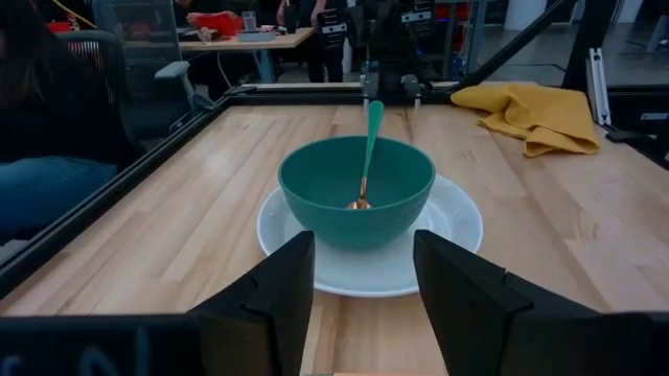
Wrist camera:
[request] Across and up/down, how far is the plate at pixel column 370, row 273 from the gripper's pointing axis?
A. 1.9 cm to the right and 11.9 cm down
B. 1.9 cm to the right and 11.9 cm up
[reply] A
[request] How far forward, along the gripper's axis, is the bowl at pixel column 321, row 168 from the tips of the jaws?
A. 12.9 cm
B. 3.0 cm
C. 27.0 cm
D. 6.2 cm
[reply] C
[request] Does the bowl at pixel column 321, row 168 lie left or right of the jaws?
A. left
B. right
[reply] A
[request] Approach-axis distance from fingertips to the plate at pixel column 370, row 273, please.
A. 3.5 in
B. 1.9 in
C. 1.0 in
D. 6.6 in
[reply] D
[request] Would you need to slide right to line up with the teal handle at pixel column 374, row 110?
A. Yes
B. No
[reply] A
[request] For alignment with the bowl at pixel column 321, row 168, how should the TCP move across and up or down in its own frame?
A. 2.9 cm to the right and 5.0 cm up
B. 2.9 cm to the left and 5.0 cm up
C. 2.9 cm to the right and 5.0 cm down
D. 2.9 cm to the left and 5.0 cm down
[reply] D
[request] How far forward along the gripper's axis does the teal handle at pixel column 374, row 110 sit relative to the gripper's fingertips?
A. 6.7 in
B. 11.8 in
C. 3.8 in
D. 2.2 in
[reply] B
